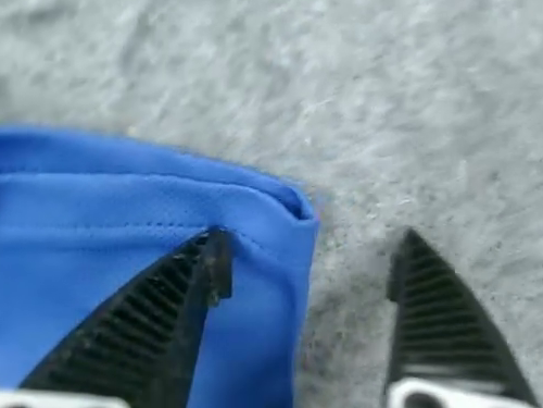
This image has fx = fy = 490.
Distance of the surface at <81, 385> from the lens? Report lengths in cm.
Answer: 8.2 centimetres
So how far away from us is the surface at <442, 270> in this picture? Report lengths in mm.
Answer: 110 millimetres
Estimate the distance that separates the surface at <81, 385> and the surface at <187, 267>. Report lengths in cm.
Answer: 3.6 centimetres
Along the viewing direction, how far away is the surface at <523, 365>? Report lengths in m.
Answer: 0.150 metres
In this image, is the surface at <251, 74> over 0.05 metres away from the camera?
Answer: yes
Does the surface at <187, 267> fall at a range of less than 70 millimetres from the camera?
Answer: no
